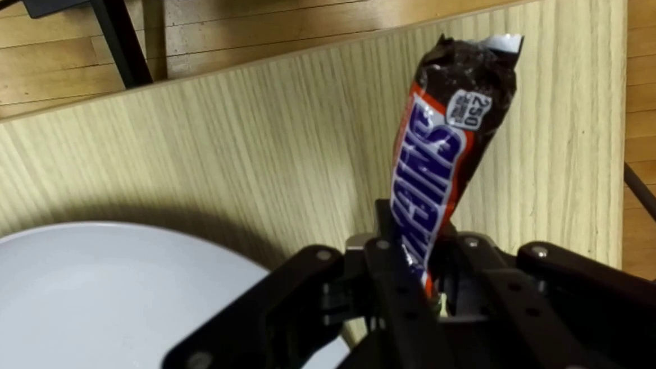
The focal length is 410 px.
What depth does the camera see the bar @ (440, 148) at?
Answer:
0.114m.
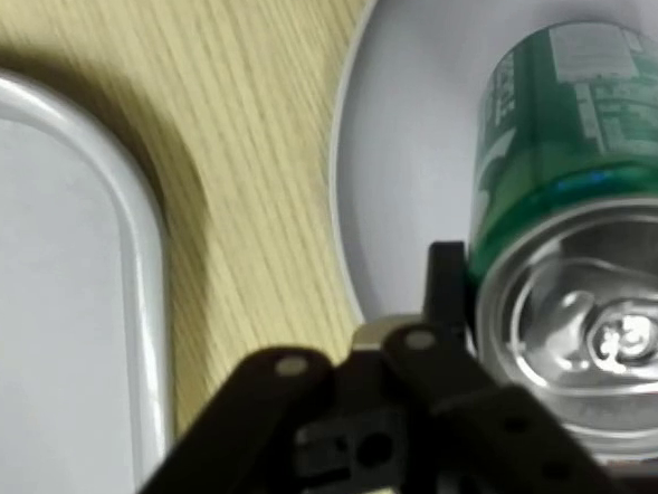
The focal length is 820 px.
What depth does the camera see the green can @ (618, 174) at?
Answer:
0.132m.
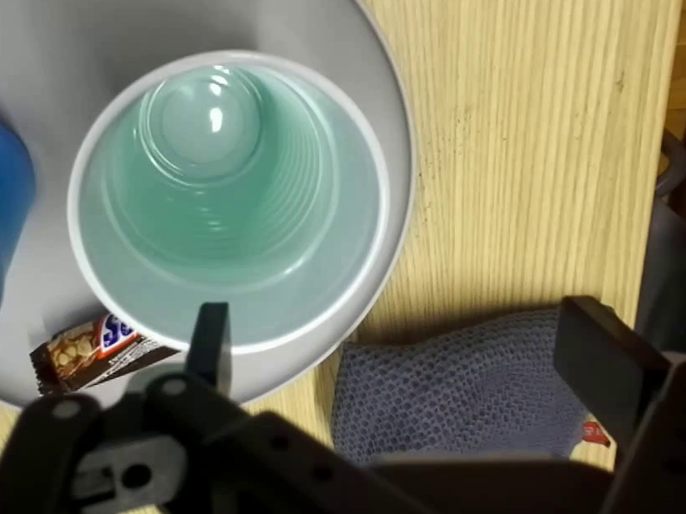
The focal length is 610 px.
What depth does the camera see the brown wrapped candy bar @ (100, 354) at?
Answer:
0.281m.
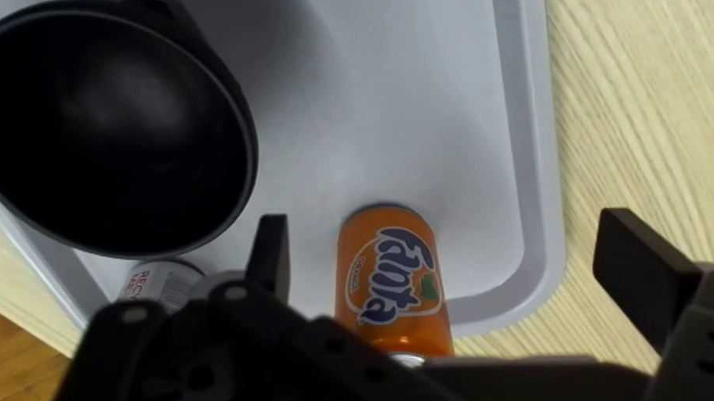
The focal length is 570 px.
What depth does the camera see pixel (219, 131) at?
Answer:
0.274m.
